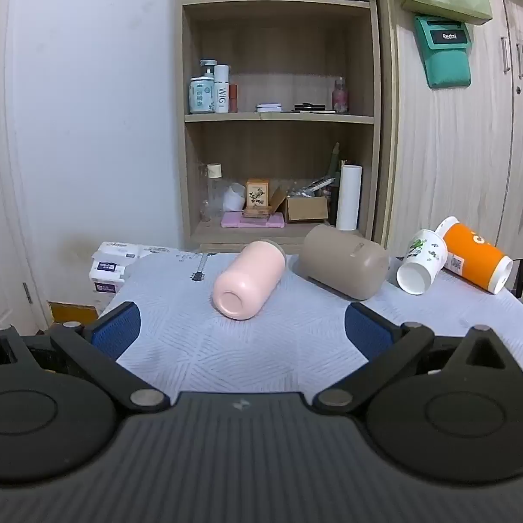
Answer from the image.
**Would you mind estimating how wide the pink cup located at (246, 285) is? Tell me briefly.**
About 2 inches.

**How far does the white cup located at (427, 254) lie from the point of view of this shot? Tell me briefly.**
It's about 15 inches away.

**Measure the straight-line distance from the white cup located at (427, 254) to the pink cup located at (246, 285). Tell me briefly.**
Somewhere around 10 inches.

